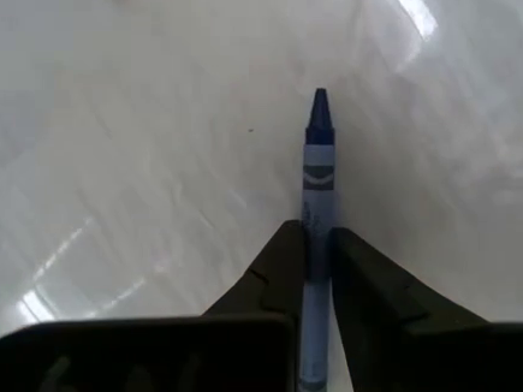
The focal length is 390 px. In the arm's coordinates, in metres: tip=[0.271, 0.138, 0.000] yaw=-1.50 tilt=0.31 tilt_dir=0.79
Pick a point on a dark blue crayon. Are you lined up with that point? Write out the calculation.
Dark blue crayon: pixel (316, 164)
Spot straight below the gripper: (323, 243)
Error right in the picture ≈ 0.000 m
Error up in the picture ≈ 0.023 m
Picture right, in the arm's axes = (cos(yaw), sin(yaw)) = (cos(-1.50), sin(-1.50)) = (0.071, -0.997)
Picture up, in the arm's axes = (-sin(yaw), cos(yaw)) = (0.997, 0.071)
Move = error right × picture right + error up × picture up = 0.000 × (0.071, -0.997) + 0.023 × (0.997, 0.071) = (0.023, 0.002) m
New position = tip + move = (0.271, 0.138) + (0.023, 0.002) = (0.294, 0.140) m
Distance to move = √(0.023² + 0.002²) = 0.023 m
Lined up (within 0.02 m)? 0.023 ≥ 0.02, so no
